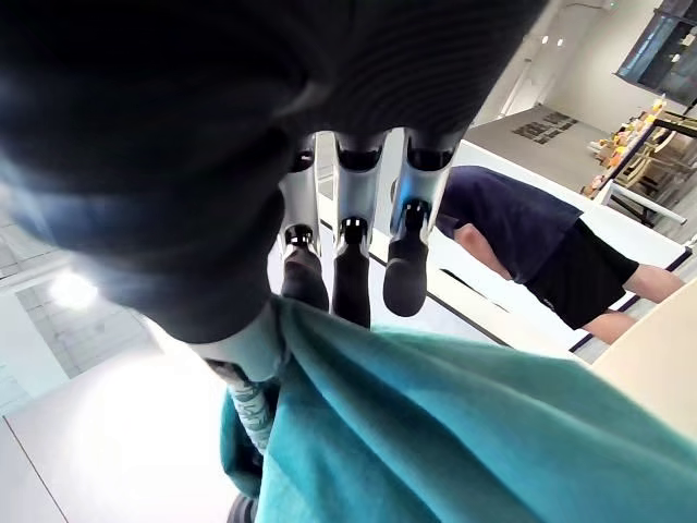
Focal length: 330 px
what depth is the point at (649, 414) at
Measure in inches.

The depth is 3.5 inches.

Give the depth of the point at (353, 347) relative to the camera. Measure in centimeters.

I'd estimate 8.9 centimeters.

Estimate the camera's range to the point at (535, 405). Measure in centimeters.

About 8.3 centimeters.

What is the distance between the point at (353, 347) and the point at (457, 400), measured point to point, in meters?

About 0.029 meters apart.

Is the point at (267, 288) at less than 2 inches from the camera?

no

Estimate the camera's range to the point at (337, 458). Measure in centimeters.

Its depth is about 8.3 centimeters.

